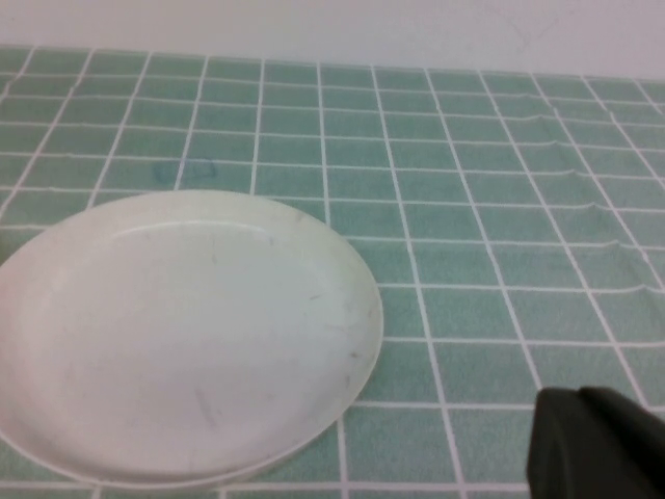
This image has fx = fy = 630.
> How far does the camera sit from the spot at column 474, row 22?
About 52.2 cm.
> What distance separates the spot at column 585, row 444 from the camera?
About 9.1 cm.
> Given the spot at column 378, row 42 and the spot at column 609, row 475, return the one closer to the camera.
The spot at column 609, row 475.
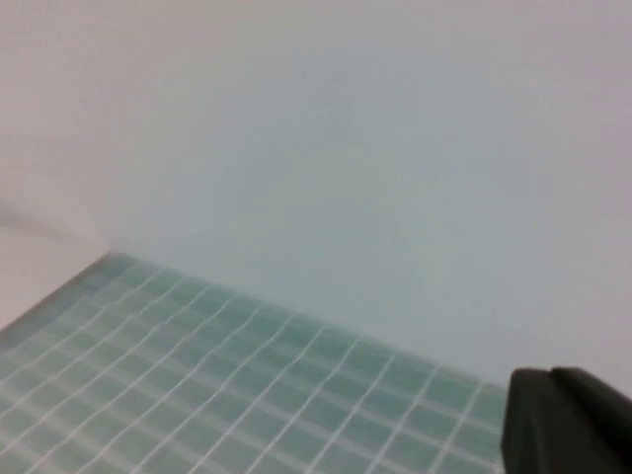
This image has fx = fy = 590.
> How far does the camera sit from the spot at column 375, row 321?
About 62.0 cm.
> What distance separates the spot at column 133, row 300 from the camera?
About 75.2 cm.
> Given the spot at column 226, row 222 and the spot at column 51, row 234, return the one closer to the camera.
The spot at column 226, row 222.
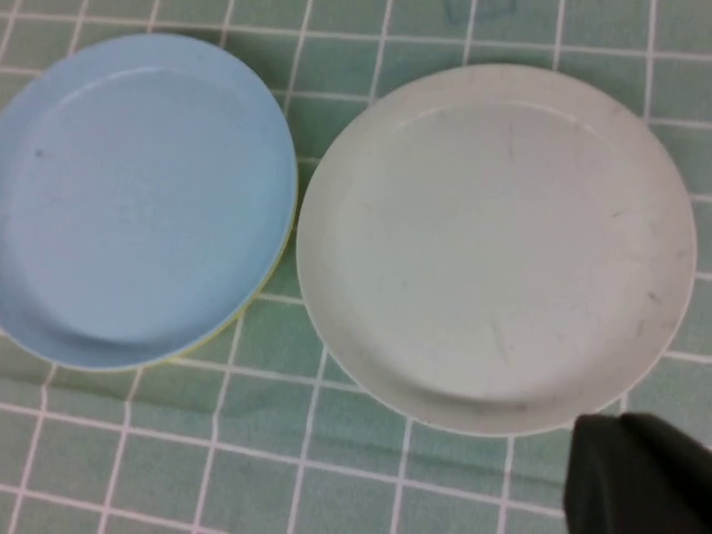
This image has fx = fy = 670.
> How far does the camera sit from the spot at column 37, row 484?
About 36.5 cm.
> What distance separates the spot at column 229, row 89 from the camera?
About 40.2 cm.
